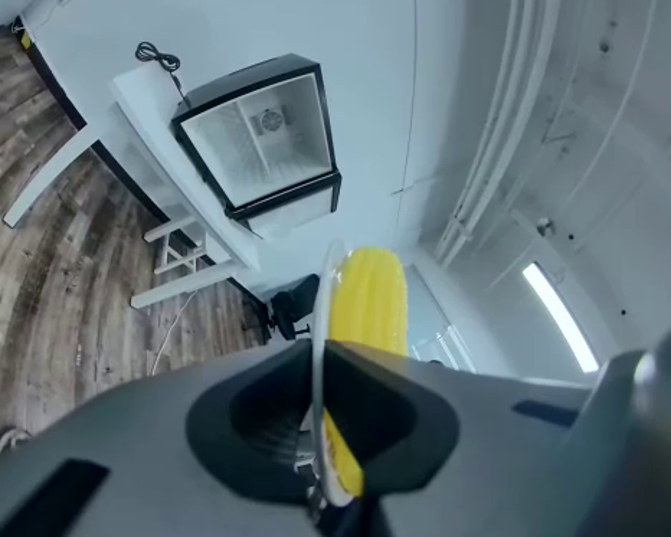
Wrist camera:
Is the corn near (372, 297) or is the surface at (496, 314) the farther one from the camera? surface at (496, 314)
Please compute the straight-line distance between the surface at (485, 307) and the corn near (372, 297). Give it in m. 3.495
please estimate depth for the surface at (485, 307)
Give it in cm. 283.3
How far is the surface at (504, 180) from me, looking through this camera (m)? 1.878
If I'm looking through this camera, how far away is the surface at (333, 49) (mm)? 857
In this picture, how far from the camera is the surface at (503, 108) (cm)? 120.4
